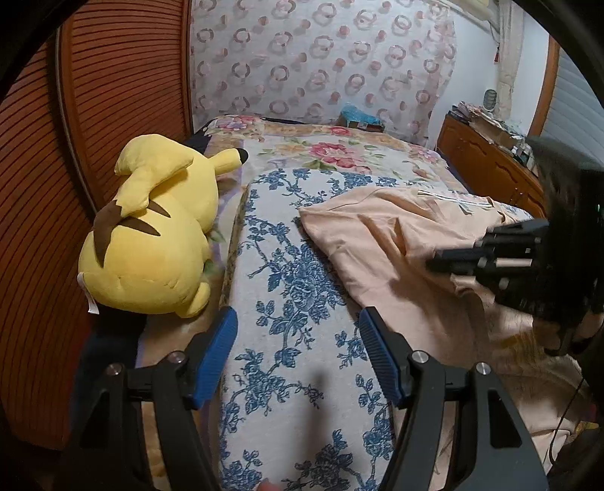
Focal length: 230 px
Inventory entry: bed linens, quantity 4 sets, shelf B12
closer one? pixel 171,283 / the peach garment @ 381,242
peach garment @ 381,242
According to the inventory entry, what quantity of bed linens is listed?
4 sets
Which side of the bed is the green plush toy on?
The plush toy is yellow, not green, and it is on the left side.
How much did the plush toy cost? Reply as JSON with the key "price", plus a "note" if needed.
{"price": null, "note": "The photo can't show what the plush toy cost."}
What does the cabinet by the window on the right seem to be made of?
Brown wood
